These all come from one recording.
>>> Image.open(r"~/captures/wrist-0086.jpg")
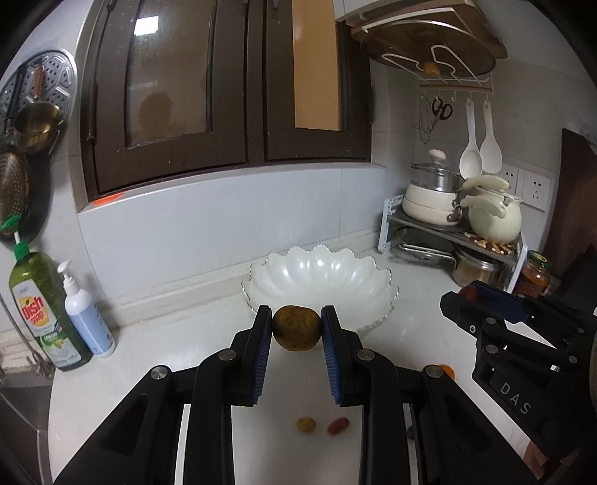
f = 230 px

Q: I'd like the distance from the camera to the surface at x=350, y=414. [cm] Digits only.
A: 24.1
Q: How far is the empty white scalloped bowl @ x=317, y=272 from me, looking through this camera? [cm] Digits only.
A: 52.3
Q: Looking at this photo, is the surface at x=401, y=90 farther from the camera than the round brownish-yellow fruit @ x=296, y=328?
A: Yes.
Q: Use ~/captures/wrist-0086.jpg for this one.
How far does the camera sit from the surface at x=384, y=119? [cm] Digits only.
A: 56.7
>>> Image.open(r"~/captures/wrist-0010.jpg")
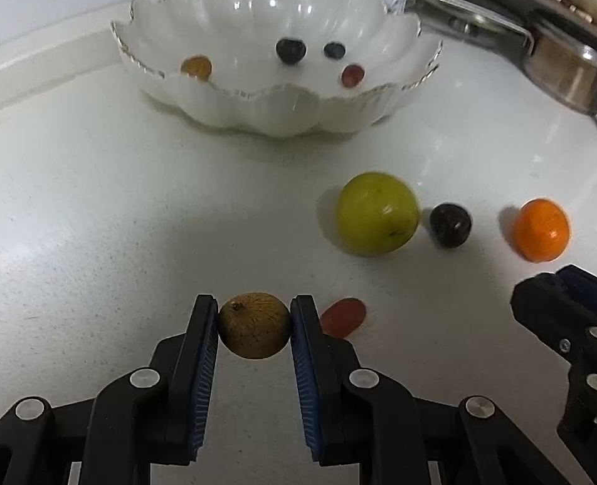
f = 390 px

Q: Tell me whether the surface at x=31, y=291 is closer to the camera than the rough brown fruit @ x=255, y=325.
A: No.
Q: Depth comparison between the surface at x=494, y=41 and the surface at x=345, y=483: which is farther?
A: surface at x=494, y=41
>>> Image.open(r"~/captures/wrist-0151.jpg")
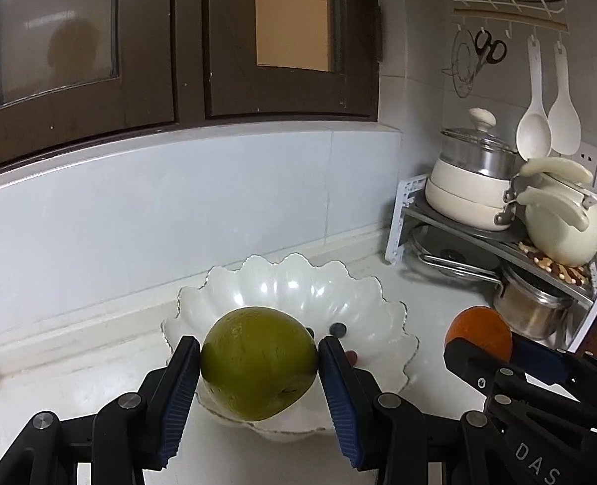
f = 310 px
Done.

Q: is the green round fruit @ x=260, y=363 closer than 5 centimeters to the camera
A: No.
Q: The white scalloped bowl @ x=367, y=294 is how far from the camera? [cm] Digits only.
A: 40.5
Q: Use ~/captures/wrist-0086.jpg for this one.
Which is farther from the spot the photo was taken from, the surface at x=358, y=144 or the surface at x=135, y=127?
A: surface at x=358, y=144
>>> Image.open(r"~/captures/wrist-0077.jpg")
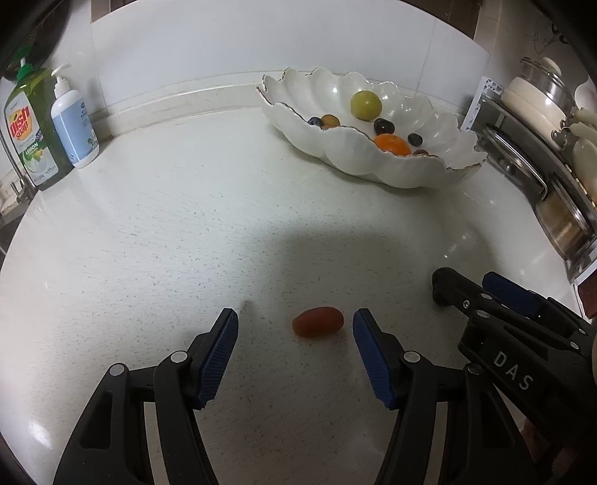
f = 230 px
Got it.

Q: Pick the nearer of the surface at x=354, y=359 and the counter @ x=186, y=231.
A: surface at x=354, y=359
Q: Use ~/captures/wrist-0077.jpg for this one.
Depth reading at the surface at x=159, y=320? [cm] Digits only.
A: 12.9
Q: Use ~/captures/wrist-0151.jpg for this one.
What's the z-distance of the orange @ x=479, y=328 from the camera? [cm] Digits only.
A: 14.3
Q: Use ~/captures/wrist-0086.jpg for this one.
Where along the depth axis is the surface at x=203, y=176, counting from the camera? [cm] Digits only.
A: 41.5
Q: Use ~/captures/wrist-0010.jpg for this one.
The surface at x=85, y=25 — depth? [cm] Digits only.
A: 30.2
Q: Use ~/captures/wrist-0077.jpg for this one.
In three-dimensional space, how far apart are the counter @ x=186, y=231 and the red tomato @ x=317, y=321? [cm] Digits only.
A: 12.3
